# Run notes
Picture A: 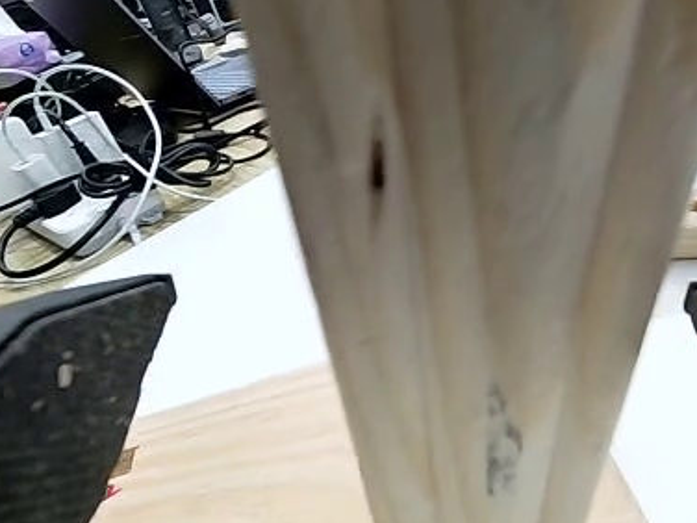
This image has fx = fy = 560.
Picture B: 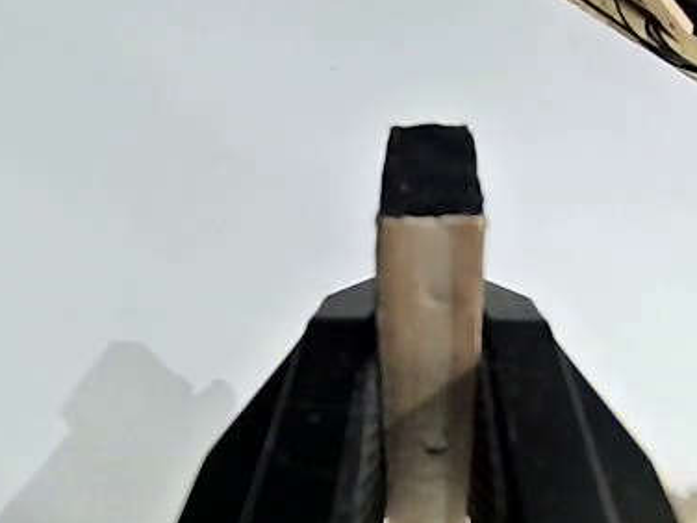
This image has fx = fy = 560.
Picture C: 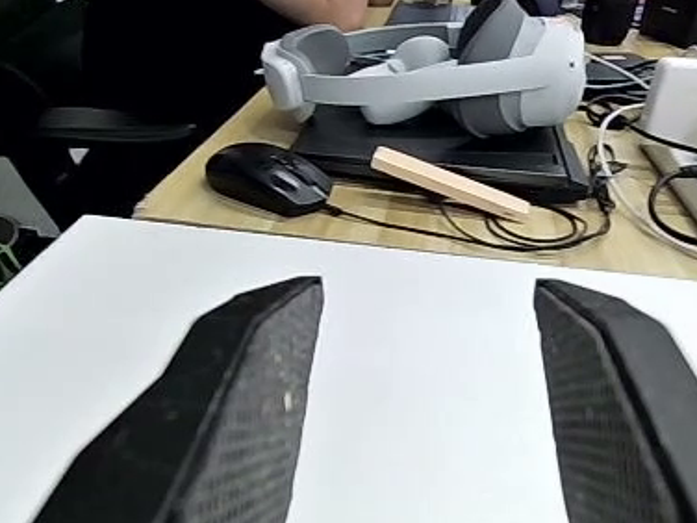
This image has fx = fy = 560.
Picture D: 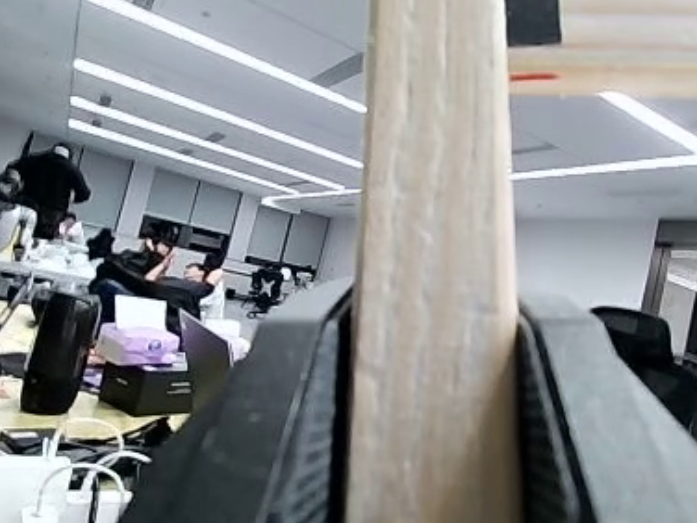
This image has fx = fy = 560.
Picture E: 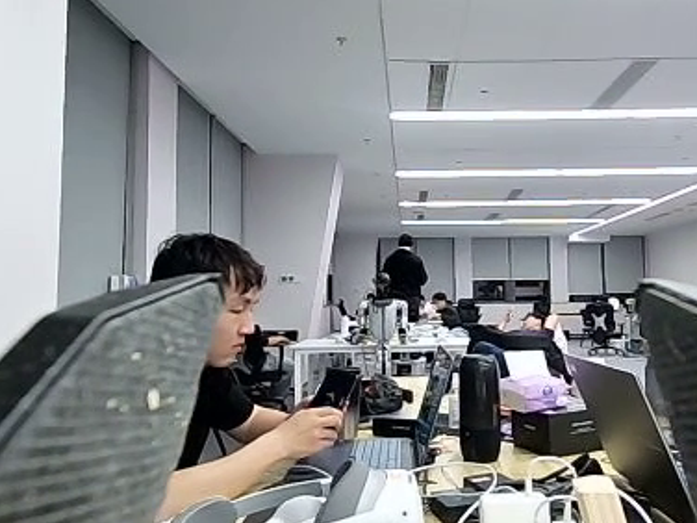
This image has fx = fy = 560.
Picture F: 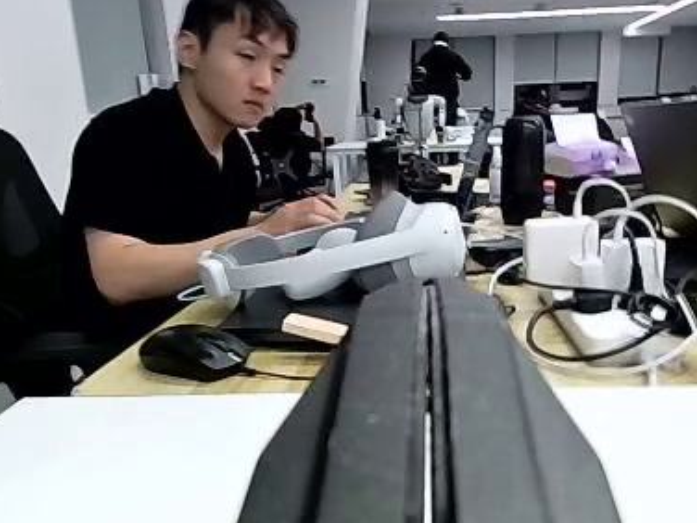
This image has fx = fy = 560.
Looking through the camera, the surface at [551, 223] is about 60.0 cm away.
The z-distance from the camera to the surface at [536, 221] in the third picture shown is 43.2 cm.
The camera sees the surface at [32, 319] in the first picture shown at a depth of 7.2 cm.
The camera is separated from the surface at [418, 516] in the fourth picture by 7.0 cm.
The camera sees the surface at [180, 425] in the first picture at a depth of 22.9 cm.
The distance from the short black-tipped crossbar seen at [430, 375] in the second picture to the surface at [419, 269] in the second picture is 1.5 cm.
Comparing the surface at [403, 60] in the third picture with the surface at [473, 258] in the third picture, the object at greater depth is the surface at [403, 60] in the third picture.
